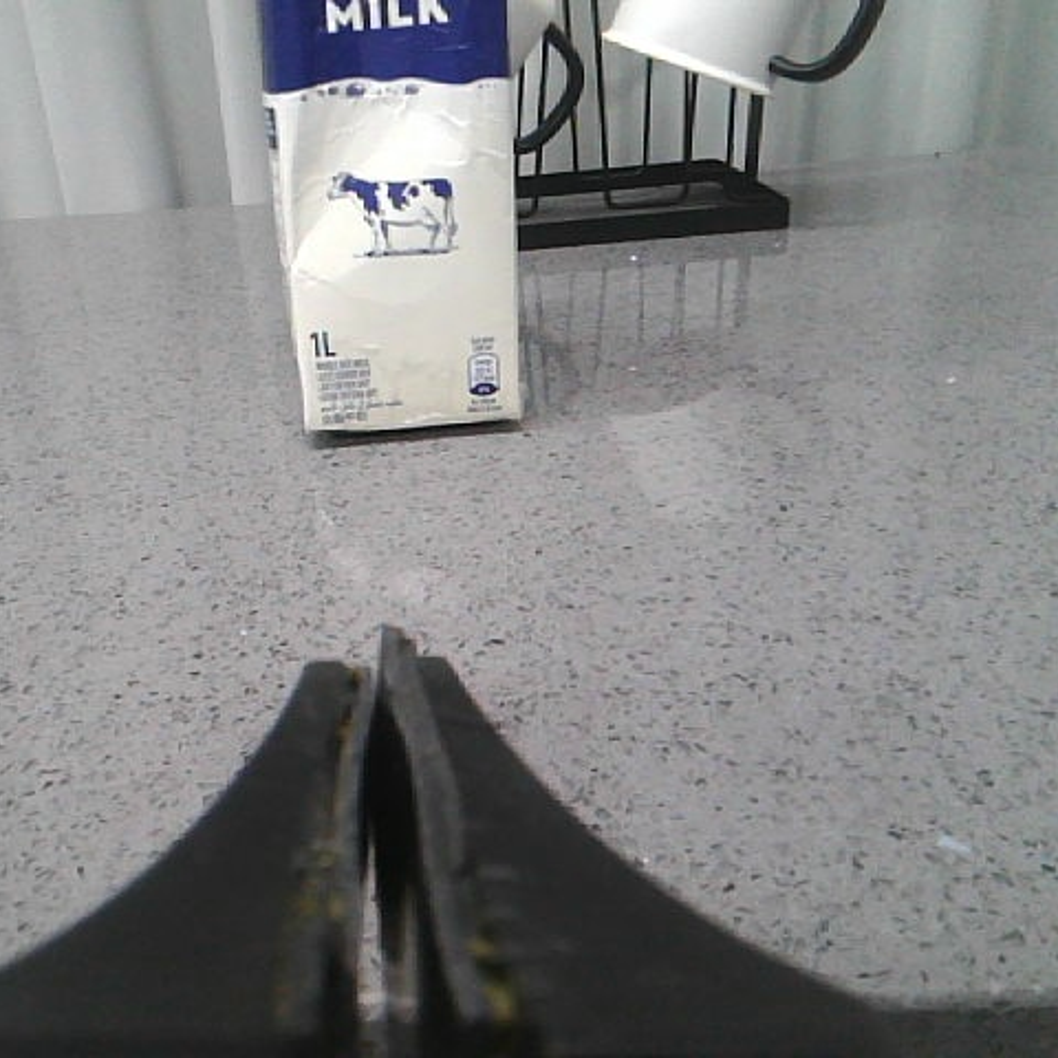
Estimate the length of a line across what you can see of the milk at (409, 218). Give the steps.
True size ≈ 7.4 cm
Edges: (276, 218), (514, 218)
Apparent size = 514 - 276 = 238 px
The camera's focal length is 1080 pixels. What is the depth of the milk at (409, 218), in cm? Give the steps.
Depth = focal length × true size / apparent size = 1080 × 7.4 / 238 = 33.6 cm
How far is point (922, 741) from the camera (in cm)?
21.8
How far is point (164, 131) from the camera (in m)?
0.74
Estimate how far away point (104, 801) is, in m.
0.22
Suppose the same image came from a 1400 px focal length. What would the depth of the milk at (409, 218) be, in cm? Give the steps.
Depth = focal length × true size / apparent size = 1400 × 7.4 / 238 = 43.5 cm
